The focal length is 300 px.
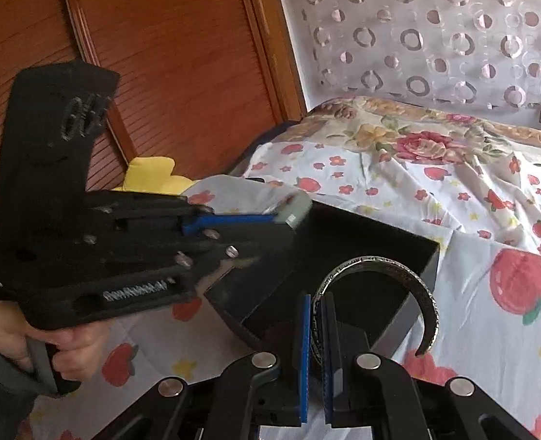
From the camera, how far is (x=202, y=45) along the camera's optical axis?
3.056 feet

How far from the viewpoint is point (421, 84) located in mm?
1603

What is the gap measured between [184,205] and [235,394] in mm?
132

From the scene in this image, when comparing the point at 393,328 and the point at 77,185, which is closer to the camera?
the point at 77,185

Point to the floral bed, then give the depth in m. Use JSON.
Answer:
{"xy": [535, 337], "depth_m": 0.145}

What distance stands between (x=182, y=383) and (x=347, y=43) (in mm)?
2149

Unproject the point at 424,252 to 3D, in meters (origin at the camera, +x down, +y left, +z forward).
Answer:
(0.022, -0.108, 0.189)

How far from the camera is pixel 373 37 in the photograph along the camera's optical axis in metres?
1.595

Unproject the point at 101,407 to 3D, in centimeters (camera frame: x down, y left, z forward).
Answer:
(17.7, 17.5, 21.6)

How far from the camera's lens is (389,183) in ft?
2.543

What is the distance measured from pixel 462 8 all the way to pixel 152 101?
167.5 cm

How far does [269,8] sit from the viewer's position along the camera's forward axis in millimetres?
1709

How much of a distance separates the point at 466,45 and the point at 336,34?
0.876 metres

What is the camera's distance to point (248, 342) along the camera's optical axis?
0.696ft

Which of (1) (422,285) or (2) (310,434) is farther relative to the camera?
(2) (310,434)

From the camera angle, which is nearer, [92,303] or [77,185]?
[92,303]

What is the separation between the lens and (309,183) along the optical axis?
2.851ft

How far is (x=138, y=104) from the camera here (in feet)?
2.698
